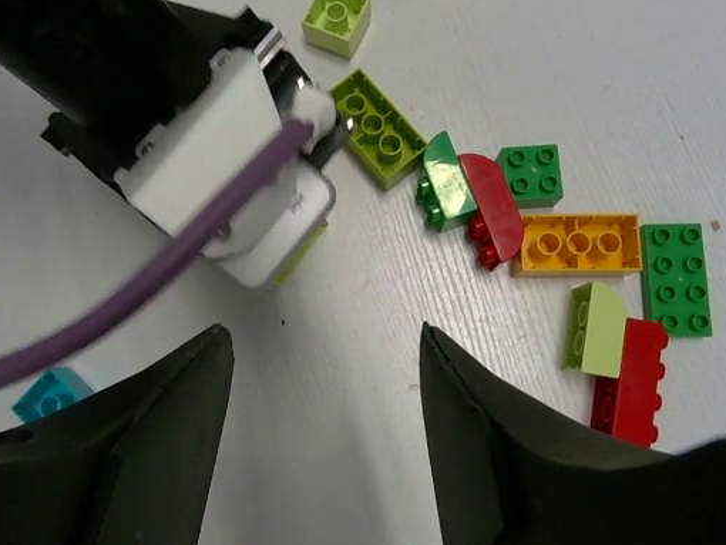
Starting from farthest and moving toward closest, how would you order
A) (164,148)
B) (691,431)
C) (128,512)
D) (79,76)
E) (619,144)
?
1. (619,144)
2. (691,431)
3. (79,76)
4. (164,148)
5. (128,512)

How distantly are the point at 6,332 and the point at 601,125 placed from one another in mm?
382

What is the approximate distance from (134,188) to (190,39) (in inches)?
2.61

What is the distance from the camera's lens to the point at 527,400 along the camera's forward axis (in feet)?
0.315

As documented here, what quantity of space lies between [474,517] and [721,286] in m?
0.297

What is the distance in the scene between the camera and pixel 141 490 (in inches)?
3.33

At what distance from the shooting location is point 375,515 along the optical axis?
30.5 centimetres

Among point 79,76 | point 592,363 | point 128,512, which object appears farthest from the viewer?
point 592,363

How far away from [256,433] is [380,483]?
0.075 meters

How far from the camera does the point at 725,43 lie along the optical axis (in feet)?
1.121

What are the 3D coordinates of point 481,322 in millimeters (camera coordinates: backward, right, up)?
(-321, 68, -29)

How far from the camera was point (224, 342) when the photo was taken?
141mm

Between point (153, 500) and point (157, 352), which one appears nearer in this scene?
point (153, 500)

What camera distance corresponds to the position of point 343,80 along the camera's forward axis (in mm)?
324

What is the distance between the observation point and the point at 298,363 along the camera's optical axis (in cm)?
32.1

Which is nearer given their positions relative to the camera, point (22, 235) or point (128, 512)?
point (128, 512)

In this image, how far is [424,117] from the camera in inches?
13.51

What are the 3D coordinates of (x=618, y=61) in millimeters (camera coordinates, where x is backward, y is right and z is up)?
(-343, 156, 129)

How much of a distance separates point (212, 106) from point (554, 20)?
0.282m

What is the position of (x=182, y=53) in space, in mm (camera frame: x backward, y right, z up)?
(-186, -61, 74)

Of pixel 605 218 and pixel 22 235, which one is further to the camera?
pixel 22 235

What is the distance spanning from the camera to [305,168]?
0.154m

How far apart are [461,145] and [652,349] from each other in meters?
0.155
